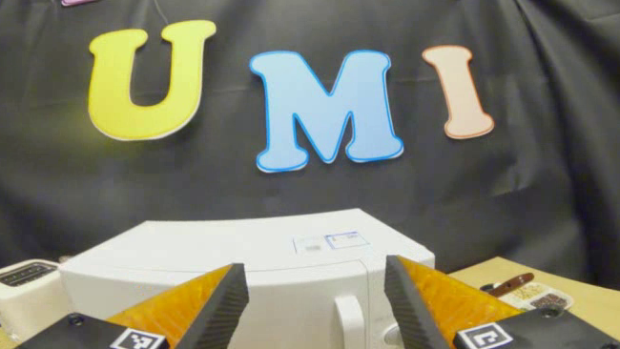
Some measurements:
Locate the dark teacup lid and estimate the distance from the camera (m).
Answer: not found
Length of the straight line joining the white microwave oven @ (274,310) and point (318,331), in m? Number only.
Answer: 0.057
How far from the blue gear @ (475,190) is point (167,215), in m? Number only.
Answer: not in the image
